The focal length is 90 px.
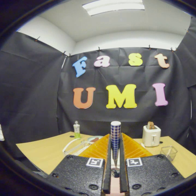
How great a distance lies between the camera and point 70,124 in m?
1.088

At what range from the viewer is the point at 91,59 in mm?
1177

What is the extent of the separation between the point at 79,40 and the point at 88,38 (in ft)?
0.981

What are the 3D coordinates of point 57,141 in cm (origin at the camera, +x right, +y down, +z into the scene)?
(-37.9, 42.4, 61.9)

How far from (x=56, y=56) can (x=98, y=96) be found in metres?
1.037

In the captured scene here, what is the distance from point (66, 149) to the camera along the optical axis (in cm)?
46.9

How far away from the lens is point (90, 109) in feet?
3.388

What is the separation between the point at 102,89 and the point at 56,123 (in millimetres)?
845

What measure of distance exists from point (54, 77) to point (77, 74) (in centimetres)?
36.3

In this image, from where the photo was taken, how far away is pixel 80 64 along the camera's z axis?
1.196 meters

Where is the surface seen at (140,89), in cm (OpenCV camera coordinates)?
(46.5, -10.6, 88.5)

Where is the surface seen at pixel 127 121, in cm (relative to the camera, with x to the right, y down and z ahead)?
(30.9, 29.2, 87.2)

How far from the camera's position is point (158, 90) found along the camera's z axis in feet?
2.678

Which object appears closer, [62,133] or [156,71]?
[156,71]

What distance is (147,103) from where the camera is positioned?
83.7 cm

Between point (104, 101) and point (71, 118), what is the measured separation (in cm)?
50.6

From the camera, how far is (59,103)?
45.78 inches

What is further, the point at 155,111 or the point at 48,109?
the point at 48,109

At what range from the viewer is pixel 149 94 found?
0.841 metres

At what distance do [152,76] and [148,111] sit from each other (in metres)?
0.493
